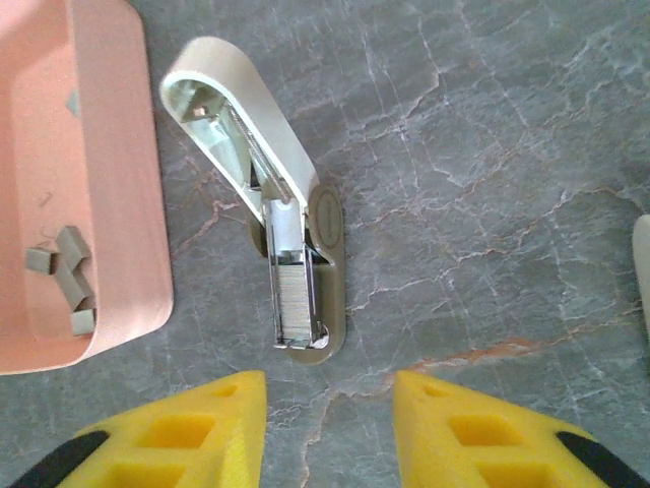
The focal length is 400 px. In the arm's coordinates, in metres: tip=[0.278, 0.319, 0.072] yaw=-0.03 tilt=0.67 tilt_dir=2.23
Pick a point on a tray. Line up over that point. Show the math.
Tray: pixel (112, 203)
Spot straight below the gripper: (399, 344)
Offset right in the image ≈ -0.105 m
Offset up in the image ≈ 0.053 m
Image right, in the arm's axes = (cos(yaw), sin(yaw)) = (cos(-0.03), sin(-0.03)) = (1.000, -0.030)
Image up, in the arm's axes = (-sin(yaw), cos(yaw)) = (0.030, 1.000)
Move = offset right * image right + offset up * image up = -0.105 * (1.000, -0.030) + 0.053 * (0.030, 1.000) = (-0.103, 0.056) m
New position = tip + move = (0.278, 0.319) + (-0.103, 0.056) = (0.175, 0.375) m
Distance to move = sqrt((-0.103)^2 + 0.056^2) = 0.117 m
Already lined up (within 0.02 m)? 0.117 >= 0.02, so no
